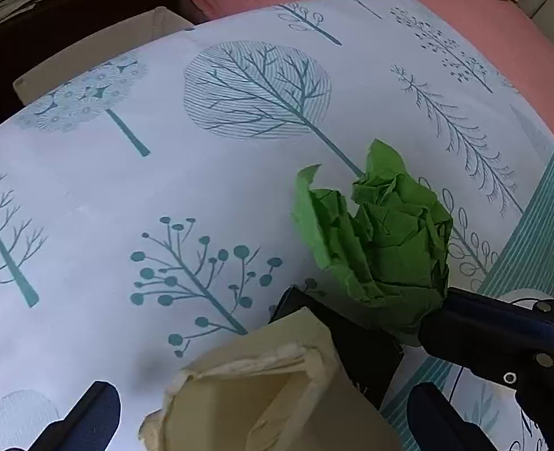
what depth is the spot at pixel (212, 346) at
125 millimeters from the camera.
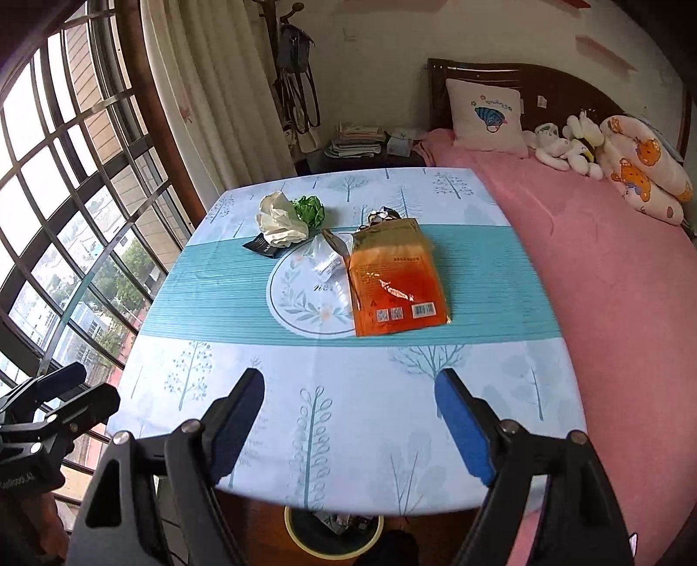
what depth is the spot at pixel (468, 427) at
83 millimeters from the camera.
